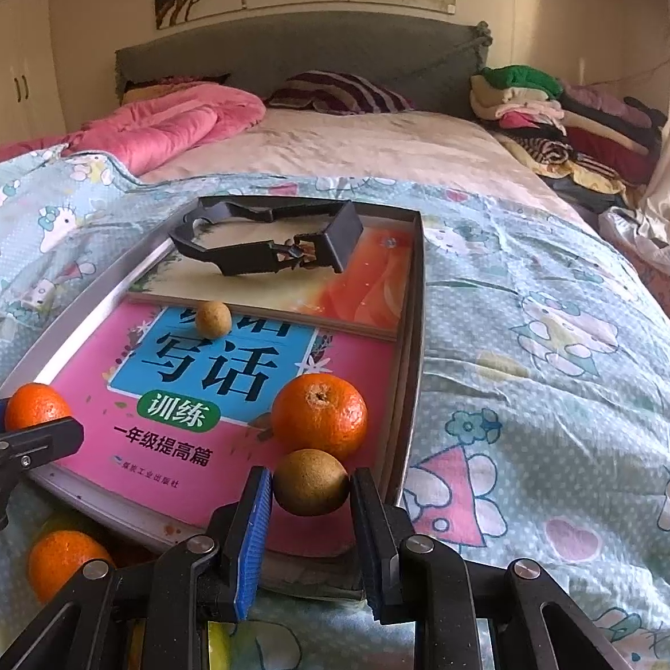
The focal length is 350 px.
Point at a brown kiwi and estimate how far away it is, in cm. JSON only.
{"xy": [312, 482], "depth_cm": 11.5}
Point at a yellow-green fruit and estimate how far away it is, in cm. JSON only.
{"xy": [217, 659], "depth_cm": 9.8}
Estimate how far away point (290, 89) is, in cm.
115.3
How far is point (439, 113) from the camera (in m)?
1.25
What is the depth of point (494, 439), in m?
0.16
